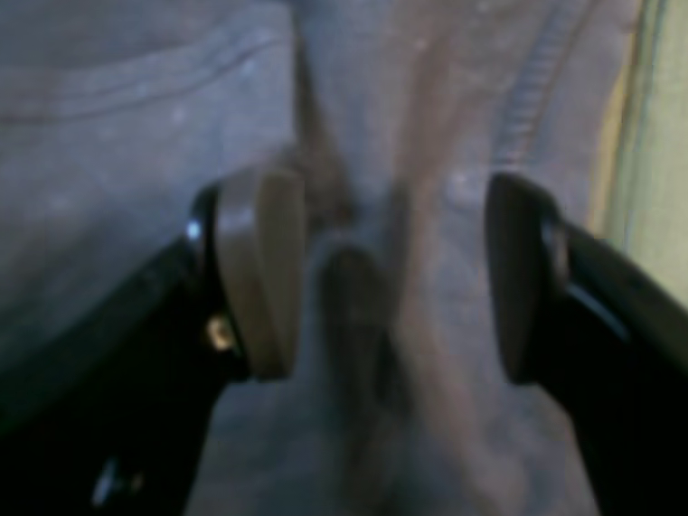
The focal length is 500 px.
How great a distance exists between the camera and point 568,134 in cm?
14.5

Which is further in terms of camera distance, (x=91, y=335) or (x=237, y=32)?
(x=237, y=32)

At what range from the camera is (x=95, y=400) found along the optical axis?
0.065 m

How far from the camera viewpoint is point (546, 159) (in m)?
0.145

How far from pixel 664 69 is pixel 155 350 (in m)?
0.162

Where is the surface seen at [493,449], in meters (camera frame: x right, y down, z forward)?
(0.045, 0.058, 0.147)

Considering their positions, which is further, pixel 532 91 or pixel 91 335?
pixel 532 91

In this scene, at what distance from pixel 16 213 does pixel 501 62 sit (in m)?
0.142

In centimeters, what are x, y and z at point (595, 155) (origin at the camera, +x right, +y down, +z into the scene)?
(7.8, -3.2, 14.5)

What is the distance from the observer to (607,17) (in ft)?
0.467

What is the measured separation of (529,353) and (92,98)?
13.2 centimetres

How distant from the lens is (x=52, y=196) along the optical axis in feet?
0.462

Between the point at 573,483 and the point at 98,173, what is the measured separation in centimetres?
16.5

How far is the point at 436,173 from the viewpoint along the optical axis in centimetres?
14.5

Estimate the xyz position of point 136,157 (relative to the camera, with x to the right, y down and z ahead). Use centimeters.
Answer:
(-5.6, -2.8, 14.2)

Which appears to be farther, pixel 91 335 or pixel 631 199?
pixel 631 199

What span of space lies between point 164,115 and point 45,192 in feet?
0.123

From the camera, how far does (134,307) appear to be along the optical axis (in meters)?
0.077

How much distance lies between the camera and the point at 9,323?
0.140 meters

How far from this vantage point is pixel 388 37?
14.0 cm

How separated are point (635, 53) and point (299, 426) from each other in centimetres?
15.2
